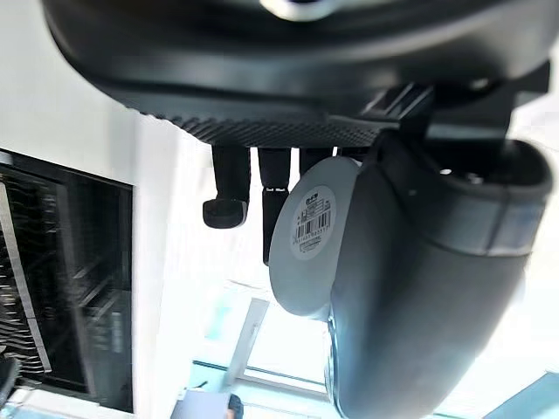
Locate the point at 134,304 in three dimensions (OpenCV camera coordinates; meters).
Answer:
(-0.213, 0.113, 0.349)

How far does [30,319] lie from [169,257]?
0.370m

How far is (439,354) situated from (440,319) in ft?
0.034

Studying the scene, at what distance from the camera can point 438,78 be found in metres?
0.045

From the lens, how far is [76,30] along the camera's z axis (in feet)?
0.133

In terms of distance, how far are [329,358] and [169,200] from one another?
9.68 inches

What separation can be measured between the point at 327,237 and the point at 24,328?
2.147 ft

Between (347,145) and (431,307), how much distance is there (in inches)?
2.80

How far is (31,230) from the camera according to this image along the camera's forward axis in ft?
1.170

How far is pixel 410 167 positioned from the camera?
4.6 cm

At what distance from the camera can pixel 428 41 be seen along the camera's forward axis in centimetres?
3.9

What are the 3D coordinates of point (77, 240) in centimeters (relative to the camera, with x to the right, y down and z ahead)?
(-28.8, 2.7, 34.7)

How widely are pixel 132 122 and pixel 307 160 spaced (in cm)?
22.8

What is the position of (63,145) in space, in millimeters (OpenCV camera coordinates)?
(-251, -82, 284)

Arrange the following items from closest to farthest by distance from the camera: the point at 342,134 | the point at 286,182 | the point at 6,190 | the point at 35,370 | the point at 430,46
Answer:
1. the point at 430,46
2. the point at 342,134
3. the point at 286,182
4. the point at 6,190
5. the point at 35,370

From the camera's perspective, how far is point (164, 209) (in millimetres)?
274

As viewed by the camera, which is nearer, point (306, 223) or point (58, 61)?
point (306, 223)

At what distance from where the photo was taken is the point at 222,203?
0.134 m

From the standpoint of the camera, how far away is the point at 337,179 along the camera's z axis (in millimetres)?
98

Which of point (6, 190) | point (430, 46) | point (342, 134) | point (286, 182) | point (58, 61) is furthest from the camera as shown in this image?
point (6, 190)

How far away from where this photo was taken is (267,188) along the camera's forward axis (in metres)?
0.151

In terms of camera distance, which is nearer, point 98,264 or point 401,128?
point 401,128

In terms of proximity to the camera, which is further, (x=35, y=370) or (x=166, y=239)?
(x=35, y=370)
